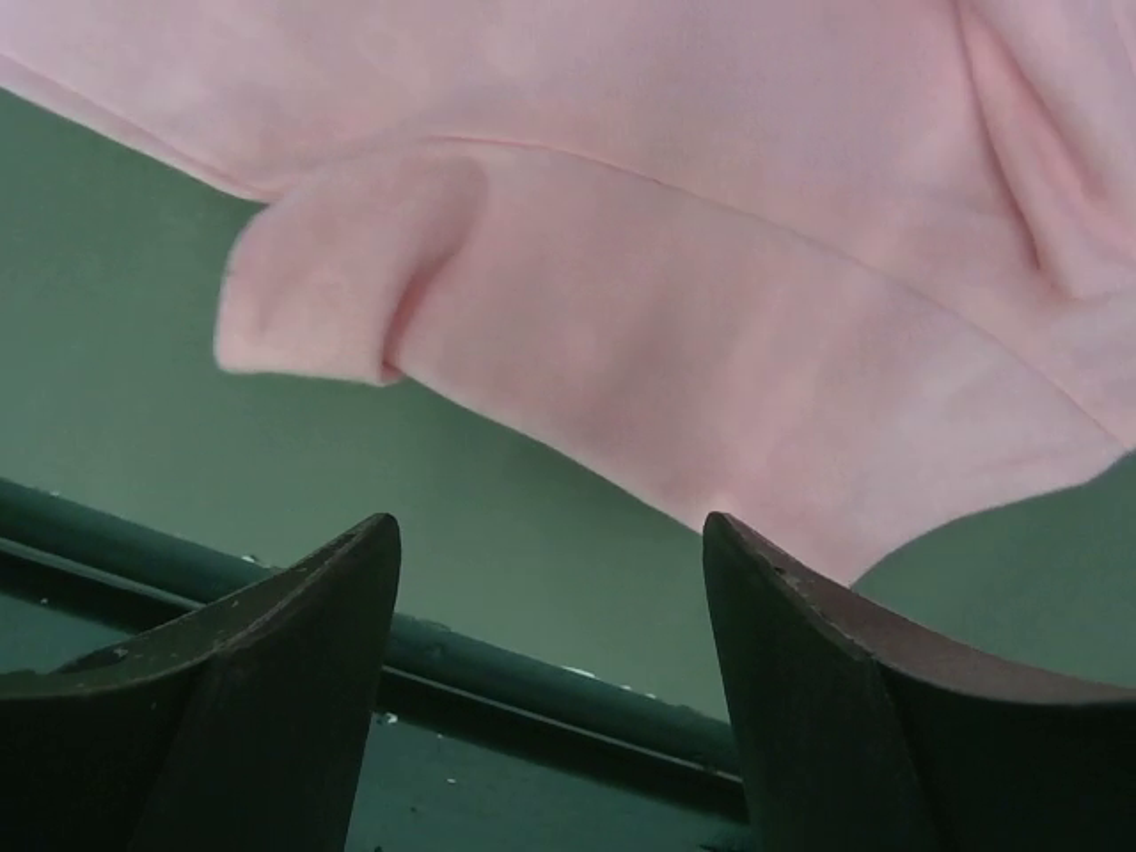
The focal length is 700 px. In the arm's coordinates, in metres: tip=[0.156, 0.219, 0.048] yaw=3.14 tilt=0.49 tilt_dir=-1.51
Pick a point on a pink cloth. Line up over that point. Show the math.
Pink cloth: at (787, 261)
Spot straight below the gripper: (557, 451)
Error right in the picture ~ 0.054 m
Error up in the picture ~ 0.051 m
Picture right, in the arm's axes = (cos(yaw), sin(yaw)) = (cos(3.14), sin(3.14)) = (-1.000, 0.002)
Picture up, in the arm's axes = (-sin(yaw), cos(yaw)) = (-0.002, -1.000)
Move = error right * picture right + error up * picture up = 0.054 * (-1.000, 0.002) + 0.051 * (-0.002, -1.000) = (-0.054, -0.051) m
Target = tip + move = (0.156, 0.219) + (-0.054, -0.051) = (0.102, 0.168) m
Length of the move = sqrt((-0.054)**2 + (-0.051)**2) = 0.074 m
Lined up before the move (within 0.02 m)? 0.074 >= 0.02, so no
